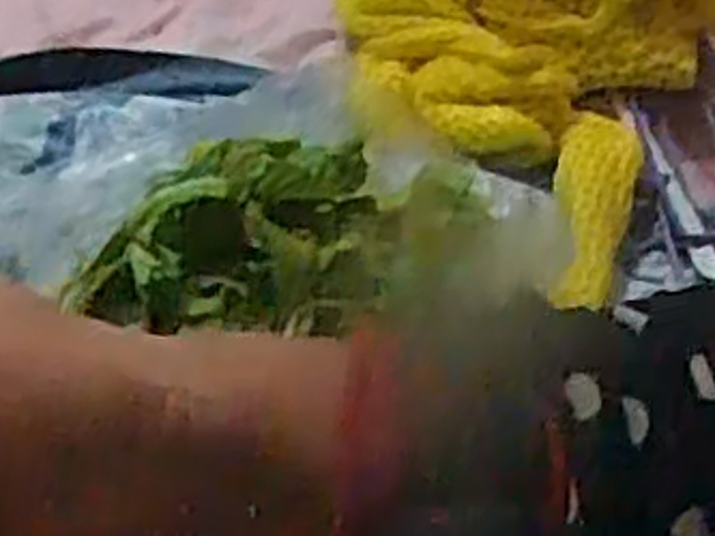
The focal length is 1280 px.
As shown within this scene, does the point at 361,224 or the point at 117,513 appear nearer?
the point at 117,513

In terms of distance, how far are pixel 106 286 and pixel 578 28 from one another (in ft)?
0.988

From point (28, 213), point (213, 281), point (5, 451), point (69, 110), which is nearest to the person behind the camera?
point (5, 451)

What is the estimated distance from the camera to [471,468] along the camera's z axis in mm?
325

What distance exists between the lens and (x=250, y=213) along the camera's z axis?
0.544 metres

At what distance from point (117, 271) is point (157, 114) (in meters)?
0.168

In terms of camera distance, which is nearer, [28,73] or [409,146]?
[409,146]

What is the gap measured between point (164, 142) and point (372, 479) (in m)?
0.382

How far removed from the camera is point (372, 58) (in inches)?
28.76

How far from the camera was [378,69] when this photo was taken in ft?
2.344

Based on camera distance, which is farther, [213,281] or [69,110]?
[69,110]

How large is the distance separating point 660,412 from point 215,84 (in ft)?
1.541

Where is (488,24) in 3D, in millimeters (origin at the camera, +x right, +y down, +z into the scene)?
(74, -138, 714)

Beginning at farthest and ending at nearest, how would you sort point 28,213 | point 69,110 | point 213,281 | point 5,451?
point 69,110 > point 28,213 > point 213,281 > point 5,451

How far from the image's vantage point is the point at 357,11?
29.58 inches

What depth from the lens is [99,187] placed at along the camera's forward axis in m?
0.648

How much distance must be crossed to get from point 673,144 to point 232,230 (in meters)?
0.280

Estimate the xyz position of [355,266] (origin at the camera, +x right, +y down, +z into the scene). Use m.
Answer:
(-0.001, -0.001, 0.550)

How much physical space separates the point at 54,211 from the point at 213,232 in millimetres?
132

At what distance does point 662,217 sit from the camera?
0.659 metres

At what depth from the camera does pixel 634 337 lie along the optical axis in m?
0.350

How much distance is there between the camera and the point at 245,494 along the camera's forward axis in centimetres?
31.6

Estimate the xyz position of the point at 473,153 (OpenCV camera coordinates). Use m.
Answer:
(0.062, -0.062, 0.684)
